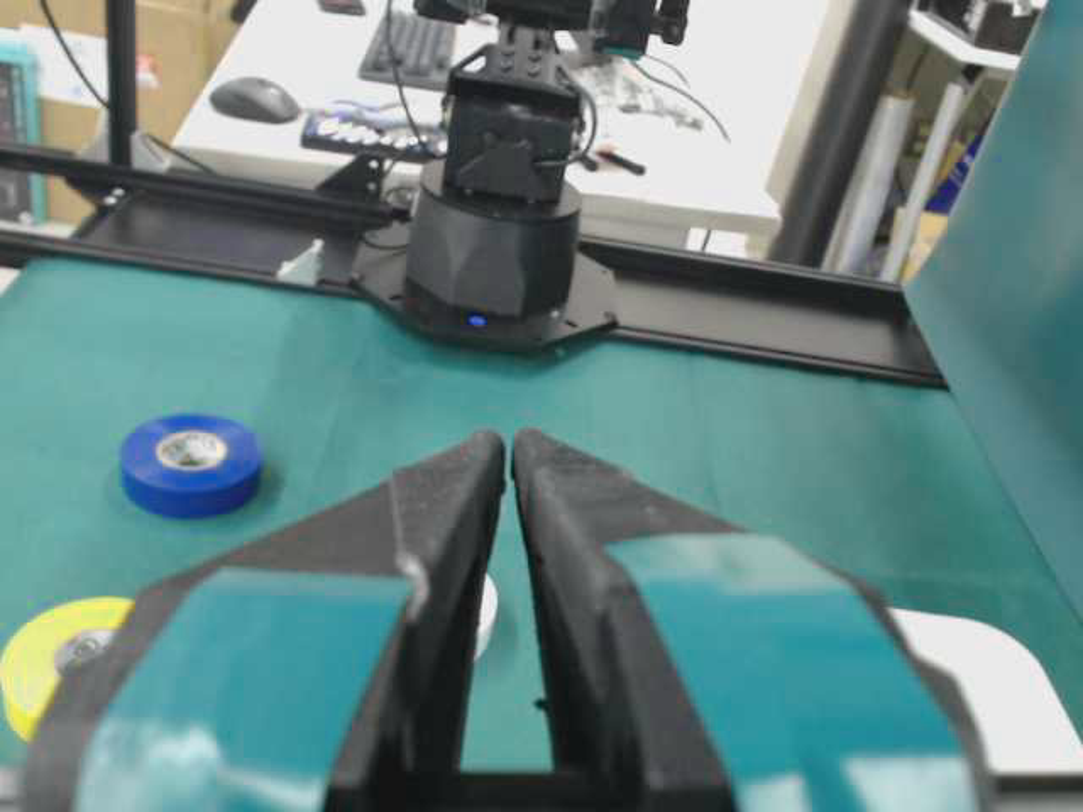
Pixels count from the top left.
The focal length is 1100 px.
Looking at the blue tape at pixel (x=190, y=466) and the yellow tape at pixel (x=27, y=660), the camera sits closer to the yellow tape.
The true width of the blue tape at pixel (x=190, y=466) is 7.1 centimeters.
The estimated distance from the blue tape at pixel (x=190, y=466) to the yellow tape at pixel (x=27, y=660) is 16.0 centimeters.
